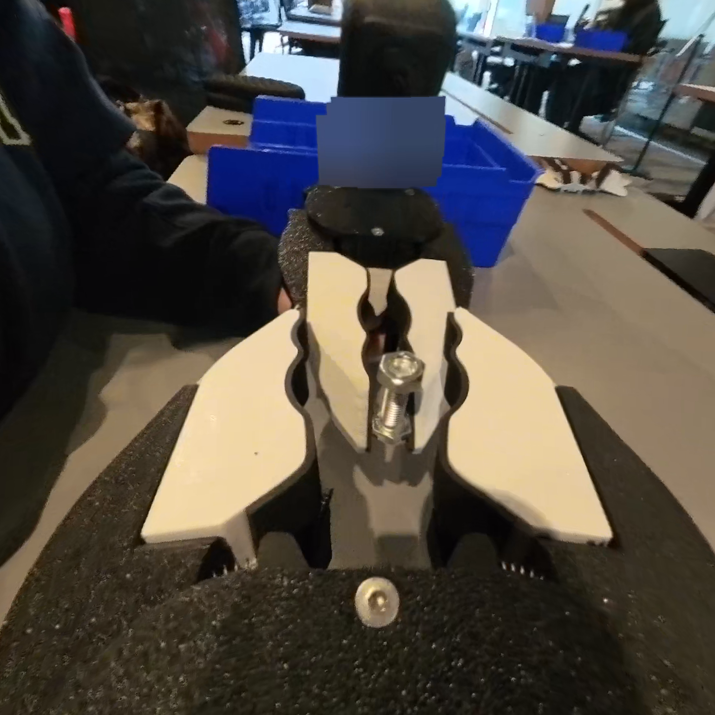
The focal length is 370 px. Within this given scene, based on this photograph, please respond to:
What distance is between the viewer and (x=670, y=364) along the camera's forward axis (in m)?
0.294

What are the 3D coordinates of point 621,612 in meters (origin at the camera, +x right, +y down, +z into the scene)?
(0.036, 0.034, 0.050)

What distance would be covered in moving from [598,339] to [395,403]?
0.267m

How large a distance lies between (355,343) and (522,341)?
8.21 inches

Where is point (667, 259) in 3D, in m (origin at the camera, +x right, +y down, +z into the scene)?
(0.376, -0.121, 0.431)

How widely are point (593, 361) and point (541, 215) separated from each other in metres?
0.301

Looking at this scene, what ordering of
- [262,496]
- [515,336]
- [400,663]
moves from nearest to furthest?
1. [400,663]
2. [262,496]
3. [515,336]

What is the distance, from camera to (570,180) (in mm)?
567

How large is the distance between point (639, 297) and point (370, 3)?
0.376 meters

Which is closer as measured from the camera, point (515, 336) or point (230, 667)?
point (230, 667)

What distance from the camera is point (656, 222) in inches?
20.47

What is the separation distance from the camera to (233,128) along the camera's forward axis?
0.585 m

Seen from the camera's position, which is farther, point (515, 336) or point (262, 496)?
point (515, 336)

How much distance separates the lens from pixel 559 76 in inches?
109.86

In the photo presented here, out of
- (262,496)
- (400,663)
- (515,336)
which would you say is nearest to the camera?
(400,663)

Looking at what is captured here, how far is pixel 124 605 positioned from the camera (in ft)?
0.180

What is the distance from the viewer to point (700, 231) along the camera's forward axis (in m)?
0.512

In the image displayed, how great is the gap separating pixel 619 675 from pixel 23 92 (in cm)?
35.3

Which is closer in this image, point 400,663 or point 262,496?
point 400,663

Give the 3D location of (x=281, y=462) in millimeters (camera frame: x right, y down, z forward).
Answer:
(-15, 20, 73)

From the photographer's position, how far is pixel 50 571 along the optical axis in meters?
0.059

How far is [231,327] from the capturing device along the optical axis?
0.294 meters

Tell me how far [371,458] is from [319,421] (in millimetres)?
40
